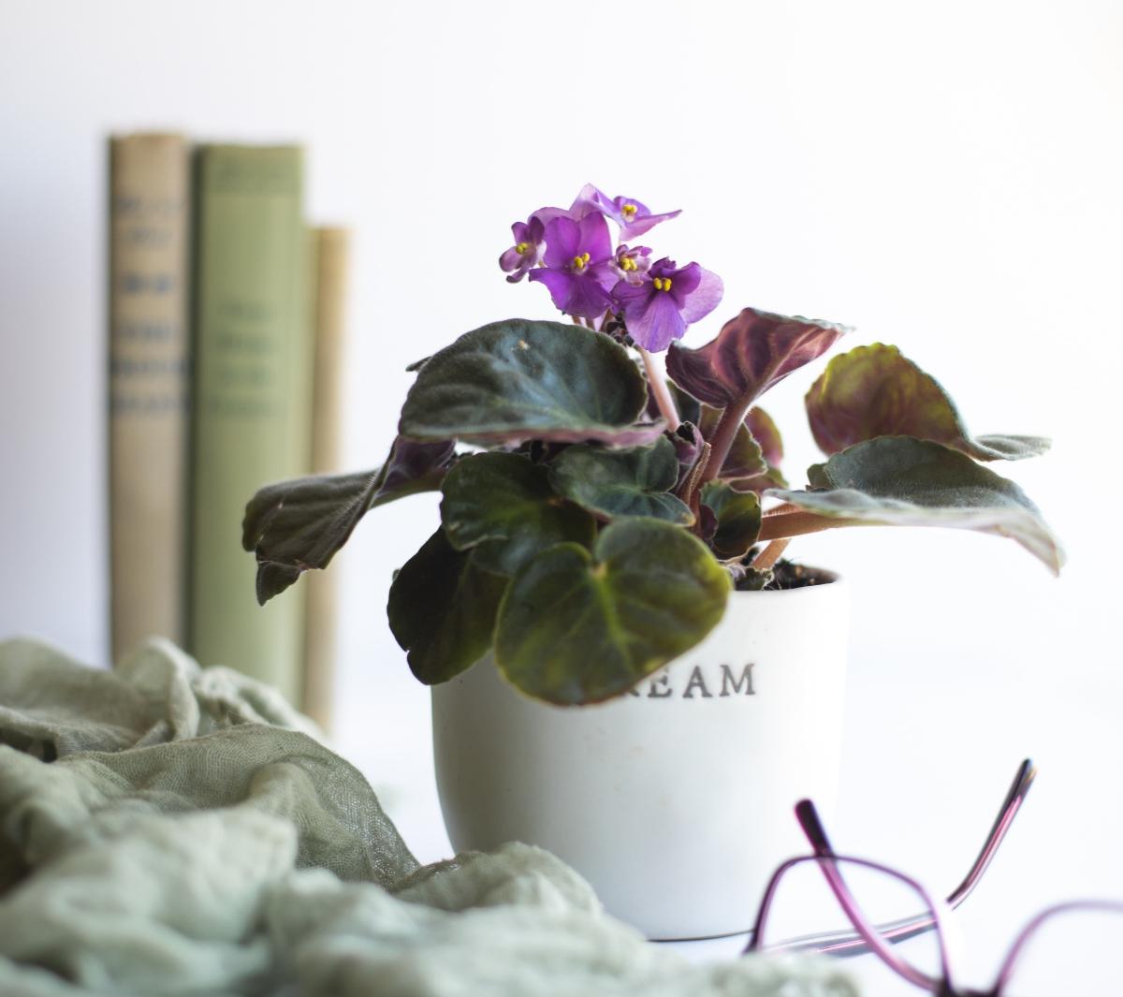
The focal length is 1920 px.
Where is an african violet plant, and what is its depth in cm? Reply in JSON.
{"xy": [631, 467], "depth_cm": 42.2}
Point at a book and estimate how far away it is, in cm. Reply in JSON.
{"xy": [247, 396], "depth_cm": 72.4}
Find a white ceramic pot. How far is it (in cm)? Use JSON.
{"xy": [662, 766], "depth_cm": 43.3}
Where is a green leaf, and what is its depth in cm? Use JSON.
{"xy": [925, 493], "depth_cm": 42.8}
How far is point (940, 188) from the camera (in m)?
0.838
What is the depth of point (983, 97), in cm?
82.5
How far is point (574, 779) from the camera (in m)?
0.436
